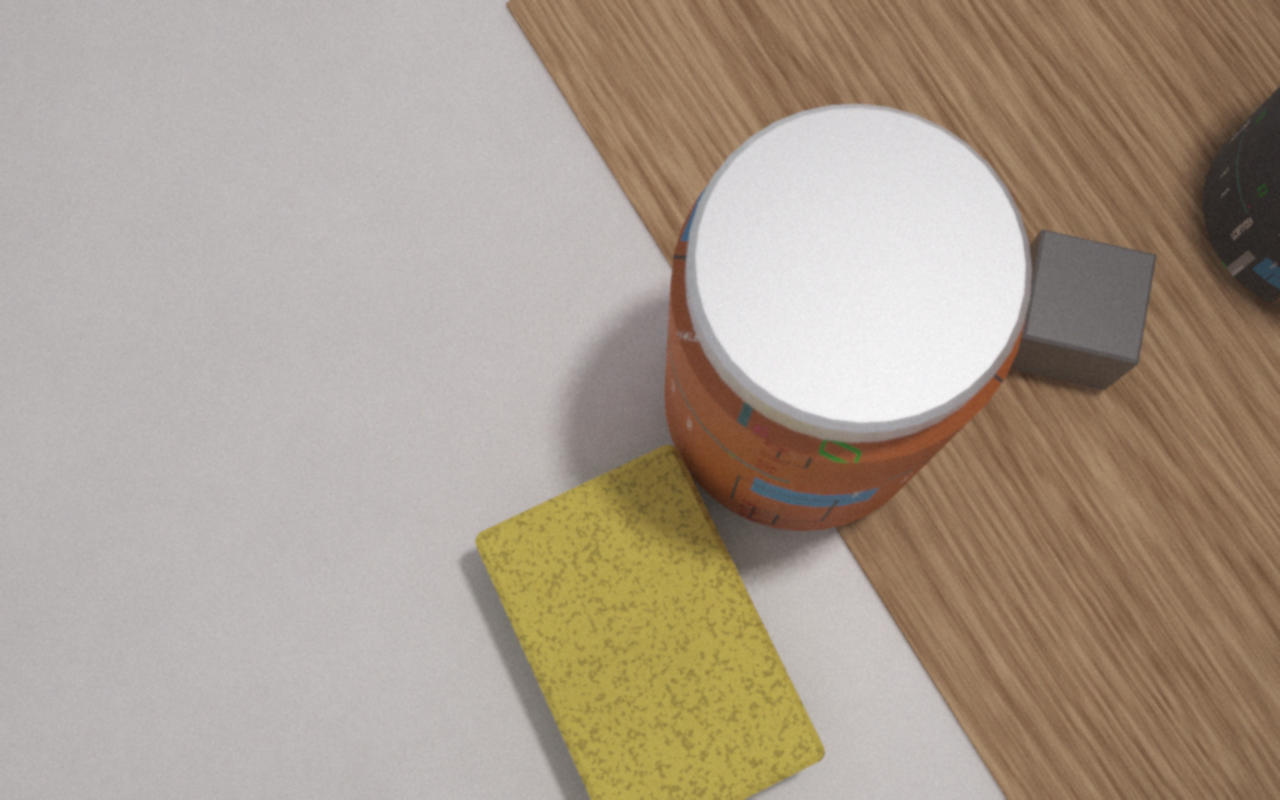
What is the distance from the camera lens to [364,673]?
446 millimetres

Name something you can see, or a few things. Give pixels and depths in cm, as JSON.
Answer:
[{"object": "jar", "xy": [839, 312], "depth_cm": 32.6}, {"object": "block", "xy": [1084, 310], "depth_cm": 43.3}]

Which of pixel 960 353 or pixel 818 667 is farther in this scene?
pixel 818 667

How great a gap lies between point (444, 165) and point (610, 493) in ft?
0.425

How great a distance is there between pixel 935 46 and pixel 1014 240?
181 mm

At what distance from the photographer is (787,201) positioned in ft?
1.087

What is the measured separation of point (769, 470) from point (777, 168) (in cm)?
7.8

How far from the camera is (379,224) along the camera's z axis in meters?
0.479

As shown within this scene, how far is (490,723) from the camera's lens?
1.453ft

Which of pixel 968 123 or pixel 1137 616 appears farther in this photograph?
pixel 968 123

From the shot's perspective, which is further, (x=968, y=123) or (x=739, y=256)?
(x=968, y=123)

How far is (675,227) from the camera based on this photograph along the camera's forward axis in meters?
0.475

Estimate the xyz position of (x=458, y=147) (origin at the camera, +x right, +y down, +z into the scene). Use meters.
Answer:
(-0.060, -0.083, 0.485)

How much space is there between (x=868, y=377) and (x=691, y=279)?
0.147 ft

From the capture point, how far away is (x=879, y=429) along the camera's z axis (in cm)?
32.1

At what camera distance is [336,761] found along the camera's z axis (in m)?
0.440

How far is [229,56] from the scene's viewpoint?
49.2 cm

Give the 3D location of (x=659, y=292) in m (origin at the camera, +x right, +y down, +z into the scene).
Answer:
(0.006, -0.035, 0.473)
